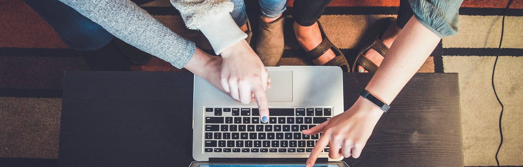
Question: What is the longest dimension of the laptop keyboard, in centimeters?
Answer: About 26cm.

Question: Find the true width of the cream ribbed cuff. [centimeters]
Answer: About 9cm.

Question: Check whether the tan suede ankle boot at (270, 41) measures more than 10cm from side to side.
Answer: No.

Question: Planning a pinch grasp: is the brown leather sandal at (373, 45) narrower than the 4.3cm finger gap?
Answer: No.

